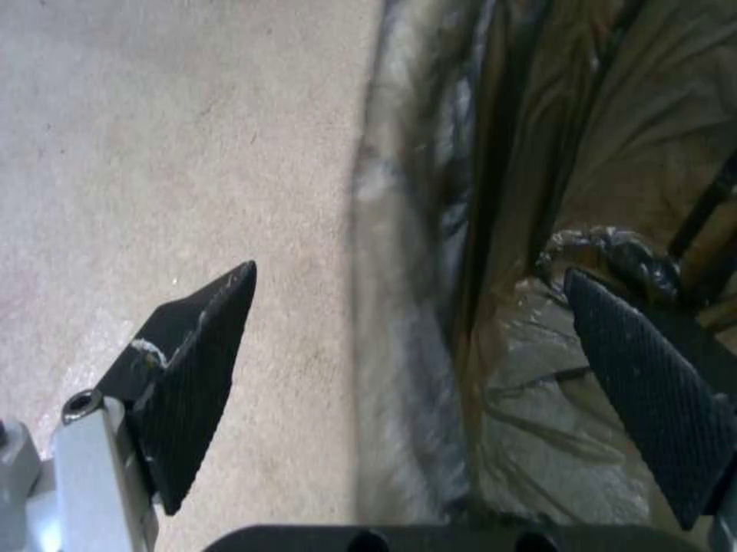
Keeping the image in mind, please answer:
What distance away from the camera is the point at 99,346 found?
35.3cm

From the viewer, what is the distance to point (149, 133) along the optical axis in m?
0.428

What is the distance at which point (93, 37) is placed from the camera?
0.495 m

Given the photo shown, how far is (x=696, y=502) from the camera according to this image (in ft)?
0.236

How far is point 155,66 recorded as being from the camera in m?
0.462

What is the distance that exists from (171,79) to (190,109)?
0.167 ft

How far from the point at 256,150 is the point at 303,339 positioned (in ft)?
0.560

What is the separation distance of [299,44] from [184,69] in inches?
5.70

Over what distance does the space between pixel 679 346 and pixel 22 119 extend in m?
0.653

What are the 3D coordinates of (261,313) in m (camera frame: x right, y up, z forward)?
(-0.099, -0.023, 0.338)

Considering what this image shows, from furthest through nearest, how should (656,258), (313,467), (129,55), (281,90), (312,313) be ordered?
(129,55), (281,90), (312,313), (313,467), (656,258)

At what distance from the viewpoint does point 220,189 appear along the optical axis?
0.388 meters

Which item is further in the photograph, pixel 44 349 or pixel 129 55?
pixel 129 55

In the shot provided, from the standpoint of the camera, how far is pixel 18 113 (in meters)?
0.470

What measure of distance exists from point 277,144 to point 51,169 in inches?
10.88

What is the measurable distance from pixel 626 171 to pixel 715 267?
70 mm

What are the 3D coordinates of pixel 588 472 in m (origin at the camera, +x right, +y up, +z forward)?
(0.153, -0.102, 0.265)

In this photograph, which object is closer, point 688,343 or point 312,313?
point 688,343

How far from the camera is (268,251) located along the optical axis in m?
0.359

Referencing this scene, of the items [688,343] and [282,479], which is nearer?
[688,343]

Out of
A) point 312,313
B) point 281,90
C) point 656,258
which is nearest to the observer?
point 656,258

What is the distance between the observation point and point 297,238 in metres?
0.358

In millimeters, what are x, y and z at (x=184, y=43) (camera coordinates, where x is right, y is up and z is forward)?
(-235, 223, 467)
